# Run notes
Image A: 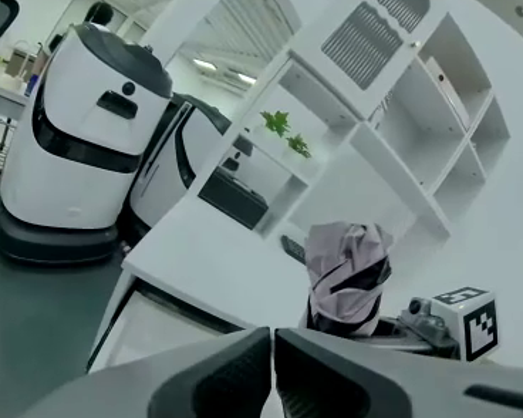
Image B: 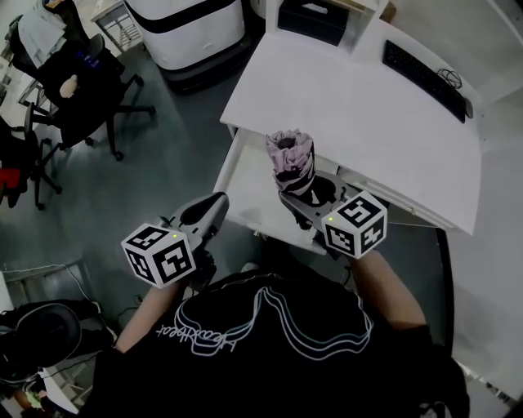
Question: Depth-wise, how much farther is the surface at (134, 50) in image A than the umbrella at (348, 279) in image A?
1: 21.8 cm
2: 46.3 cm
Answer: 2

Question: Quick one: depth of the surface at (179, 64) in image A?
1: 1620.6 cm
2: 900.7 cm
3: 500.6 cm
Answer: 3

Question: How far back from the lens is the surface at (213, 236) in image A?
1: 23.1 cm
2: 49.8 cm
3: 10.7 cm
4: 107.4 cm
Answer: 2

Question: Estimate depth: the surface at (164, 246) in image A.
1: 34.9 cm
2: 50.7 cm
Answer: 1

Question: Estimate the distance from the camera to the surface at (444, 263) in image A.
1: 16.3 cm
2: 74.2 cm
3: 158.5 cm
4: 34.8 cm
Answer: 2

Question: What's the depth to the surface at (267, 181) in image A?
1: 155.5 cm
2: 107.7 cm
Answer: 1

